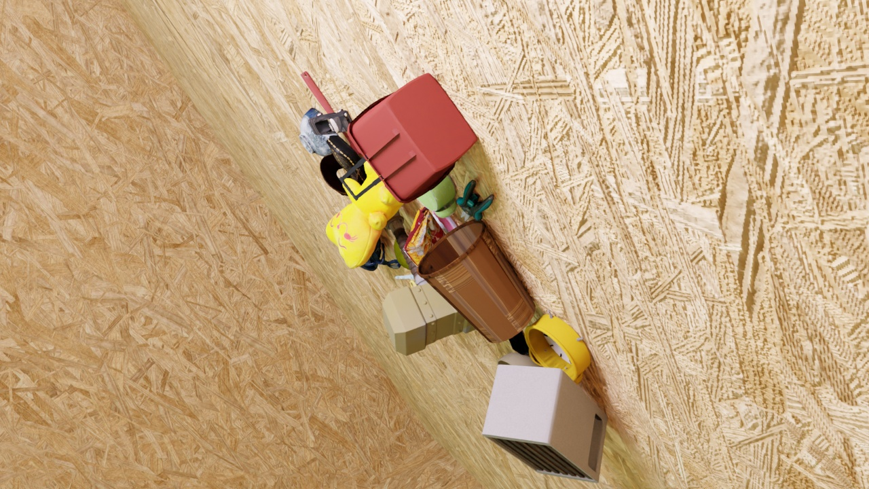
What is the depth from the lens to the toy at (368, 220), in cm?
119.2
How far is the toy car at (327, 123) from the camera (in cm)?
119.7
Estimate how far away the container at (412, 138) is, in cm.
88.1
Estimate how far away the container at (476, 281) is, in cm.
100.6
